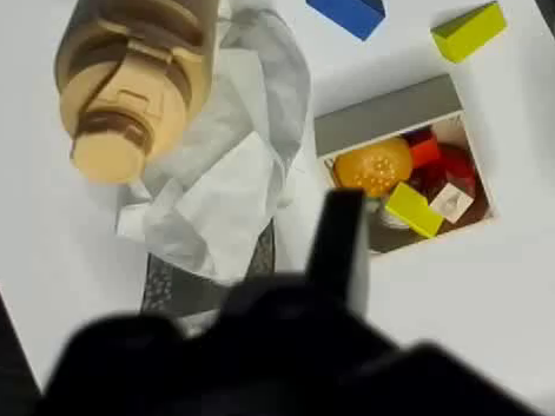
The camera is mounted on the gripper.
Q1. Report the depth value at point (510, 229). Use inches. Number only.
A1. 34.2

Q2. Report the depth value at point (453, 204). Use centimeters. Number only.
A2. 70.9

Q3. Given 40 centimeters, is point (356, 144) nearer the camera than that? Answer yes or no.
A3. no

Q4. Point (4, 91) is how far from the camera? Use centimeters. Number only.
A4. 74.0

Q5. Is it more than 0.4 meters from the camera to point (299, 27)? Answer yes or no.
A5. yes

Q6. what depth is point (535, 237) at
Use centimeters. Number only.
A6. 87.7

